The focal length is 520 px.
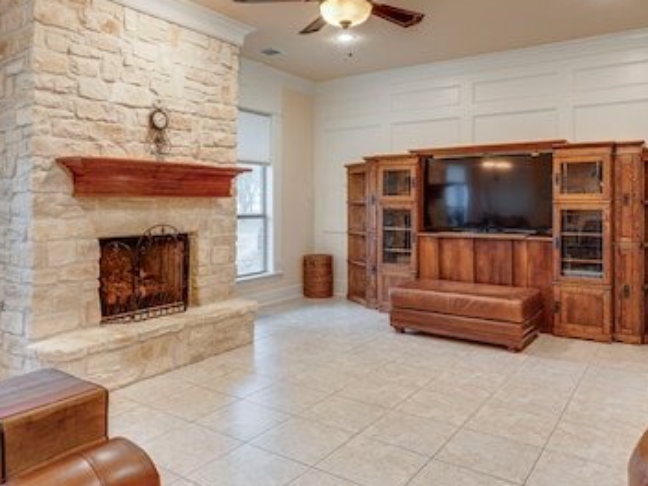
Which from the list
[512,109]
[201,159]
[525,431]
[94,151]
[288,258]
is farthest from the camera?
[288,258]

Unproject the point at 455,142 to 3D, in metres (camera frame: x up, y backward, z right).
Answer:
(1.22, -6.29, 1.57)

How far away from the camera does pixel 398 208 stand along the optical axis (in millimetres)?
6229

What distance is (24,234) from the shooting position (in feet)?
11.6

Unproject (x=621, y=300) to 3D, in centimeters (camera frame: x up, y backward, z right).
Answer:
(-53, -512, 280)

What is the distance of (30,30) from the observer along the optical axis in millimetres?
3391

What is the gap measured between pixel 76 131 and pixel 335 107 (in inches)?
164

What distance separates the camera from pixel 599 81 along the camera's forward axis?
5433 mm

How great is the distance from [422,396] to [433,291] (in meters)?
1.65

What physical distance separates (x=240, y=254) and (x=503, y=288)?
3.08 meters

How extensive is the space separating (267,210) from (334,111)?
1.72 meters

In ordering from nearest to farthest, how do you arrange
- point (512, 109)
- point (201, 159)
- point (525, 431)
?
point (525, 431) < point (201, 159) < point (512, 109)

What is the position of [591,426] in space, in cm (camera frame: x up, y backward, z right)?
(-108, -328, 159)

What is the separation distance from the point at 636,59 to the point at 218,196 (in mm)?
4341

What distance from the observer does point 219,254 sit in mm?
4907

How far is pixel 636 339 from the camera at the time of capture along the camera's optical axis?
16.6ft

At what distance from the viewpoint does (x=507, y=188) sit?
18.5 ft

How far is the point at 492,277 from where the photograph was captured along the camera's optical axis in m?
5.73

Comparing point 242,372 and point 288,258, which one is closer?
point 242,372

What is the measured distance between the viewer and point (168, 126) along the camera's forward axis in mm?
4347

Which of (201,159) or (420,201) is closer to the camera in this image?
(201,159)

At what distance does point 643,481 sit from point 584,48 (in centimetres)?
490
